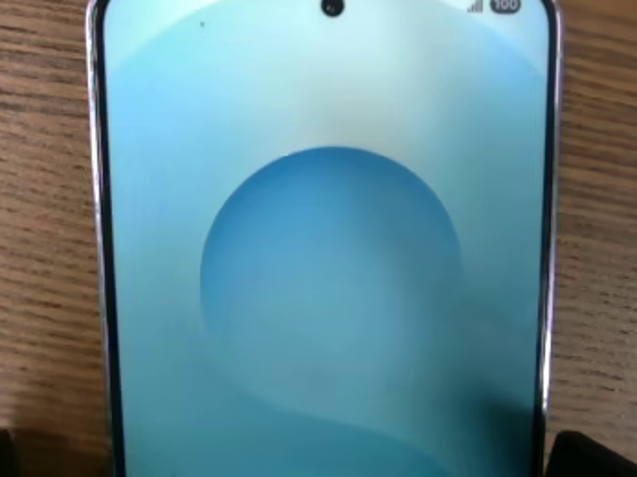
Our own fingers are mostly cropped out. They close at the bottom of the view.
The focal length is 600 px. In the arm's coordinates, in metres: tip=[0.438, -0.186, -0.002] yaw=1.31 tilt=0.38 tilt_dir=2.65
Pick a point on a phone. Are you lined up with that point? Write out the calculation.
Phone: pixel (322, 107)
Spot straight below the gripper: (283, 463)
Error right in the image ~ 0.005 m
Error up in the image ~ 0.055 m
Image right, in the arm's axes = (cos(yaw), sin(yaw)) = (cos(1.31), sin(1.31)) = (0.258, 0.966)
Image up, in the arm's axes = (-sin(yaw), cos(yaw)) = (-0.966, 0.258)
Move = error right * image right + error up * image up = 0.005 * (0.258, 0.966) + 0.055 * (-0.966, 0.258) = (-0.052, 0.019) m
Goal = tip + move = (0.438, -0.186) + (-0.052, 0.019) = (0.386, -0.167) m
Distance to move = sqrt((-0.052)**2 + 0.019**2) = 0.055 m
Lined up (within 0.02 m)? 0.055 >= 0.02, so no
